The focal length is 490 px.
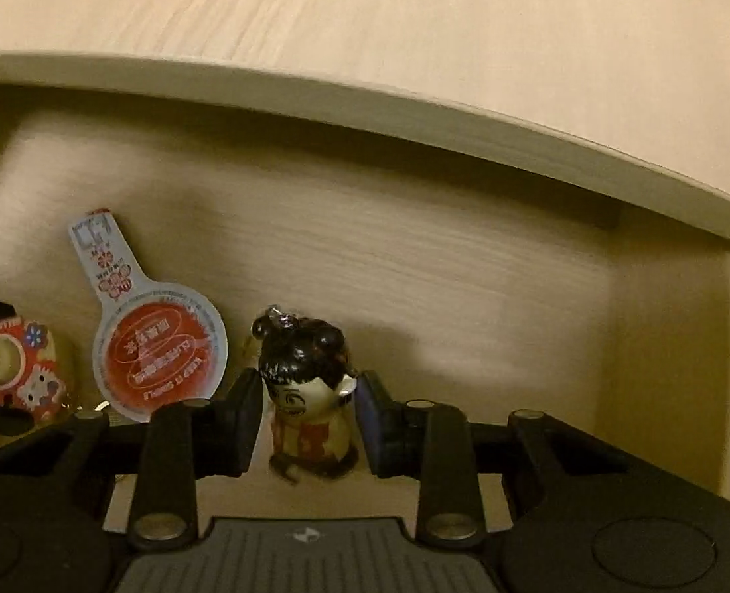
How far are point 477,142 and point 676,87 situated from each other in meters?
0.078

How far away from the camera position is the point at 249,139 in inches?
9.88

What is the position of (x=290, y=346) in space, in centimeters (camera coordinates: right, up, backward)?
(-1.9, -1.3, -12.7)

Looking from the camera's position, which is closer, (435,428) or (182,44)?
(435,428)

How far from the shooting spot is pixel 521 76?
0.403ft

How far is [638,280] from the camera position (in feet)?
0.687

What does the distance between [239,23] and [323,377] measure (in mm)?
103

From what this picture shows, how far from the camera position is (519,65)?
124mm

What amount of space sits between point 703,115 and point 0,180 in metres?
0.346

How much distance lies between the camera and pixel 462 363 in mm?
216

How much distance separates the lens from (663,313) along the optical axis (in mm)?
181

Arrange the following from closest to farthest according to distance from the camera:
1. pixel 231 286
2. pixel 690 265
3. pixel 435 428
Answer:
pixel 435 428, pixel 690 265, pixel 231 286

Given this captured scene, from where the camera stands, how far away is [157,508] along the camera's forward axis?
5.9cm

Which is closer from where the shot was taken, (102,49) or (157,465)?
(157,465)

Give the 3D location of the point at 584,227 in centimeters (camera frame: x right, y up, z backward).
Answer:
(11.8, 3.5, -24.4)

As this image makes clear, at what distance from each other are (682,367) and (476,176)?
0.143 metres

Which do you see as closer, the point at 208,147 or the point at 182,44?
the point at 182,44

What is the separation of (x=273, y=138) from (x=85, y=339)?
0.468ft

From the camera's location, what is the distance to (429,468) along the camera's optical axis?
75mm

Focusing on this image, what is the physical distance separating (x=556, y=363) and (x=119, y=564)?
20.8cm

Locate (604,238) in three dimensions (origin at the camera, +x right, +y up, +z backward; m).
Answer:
(0.129, 0.029, -0.242)

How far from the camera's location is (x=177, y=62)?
0.392ft

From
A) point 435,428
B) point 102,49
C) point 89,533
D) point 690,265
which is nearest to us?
point 89,533
